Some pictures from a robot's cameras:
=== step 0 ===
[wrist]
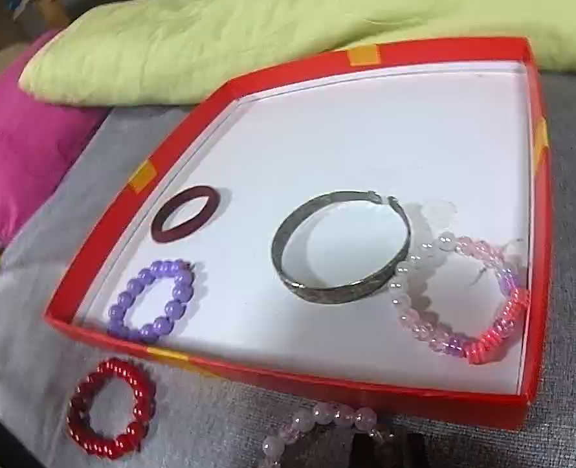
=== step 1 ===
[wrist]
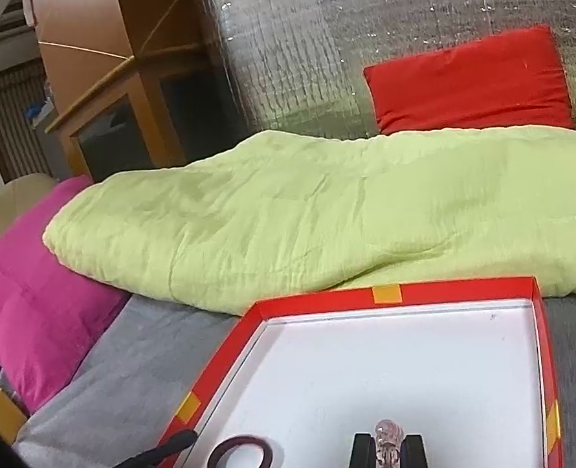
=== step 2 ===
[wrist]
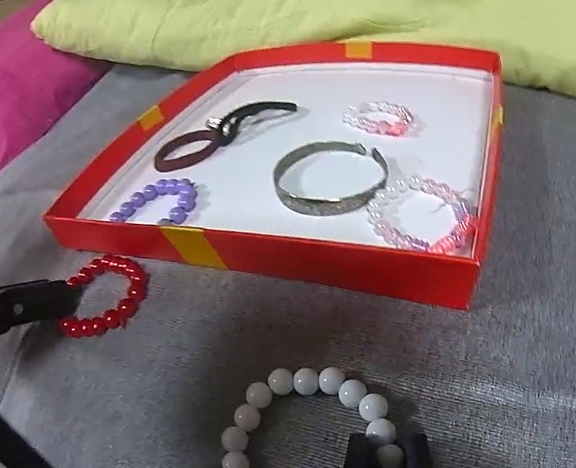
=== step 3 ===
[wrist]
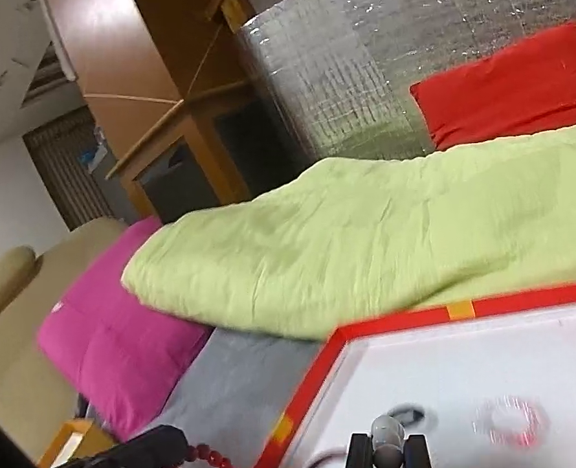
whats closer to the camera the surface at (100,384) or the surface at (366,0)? The surface at (100,384) is closest.
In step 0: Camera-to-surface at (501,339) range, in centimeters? I'd say 11.7cm.
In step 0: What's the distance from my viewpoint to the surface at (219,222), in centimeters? 23.6cm from the camera.
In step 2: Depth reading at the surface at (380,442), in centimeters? Roughly 11.2cm from the viewpoint.
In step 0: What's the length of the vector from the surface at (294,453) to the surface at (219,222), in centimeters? Straight line: 14.4cm.
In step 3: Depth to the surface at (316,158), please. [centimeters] About 109.4cm.
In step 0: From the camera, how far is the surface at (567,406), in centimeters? About 9.6cm.
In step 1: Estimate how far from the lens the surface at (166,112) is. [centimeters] The depth is 93.5cm.
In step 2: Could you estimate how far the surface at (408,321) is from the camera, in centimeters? The camera is 15.0cm from the surface at (408,321).
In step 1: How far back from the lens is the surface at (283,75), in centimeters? Maybe 96.7cm.
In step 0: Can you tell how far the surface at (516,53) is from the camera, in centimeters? Its depth is about 23.7cm.
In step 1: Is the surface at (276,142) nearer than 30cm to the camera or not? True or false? False
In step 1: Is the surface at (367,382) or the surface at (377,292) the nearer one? The surface at (367,382), it seems.
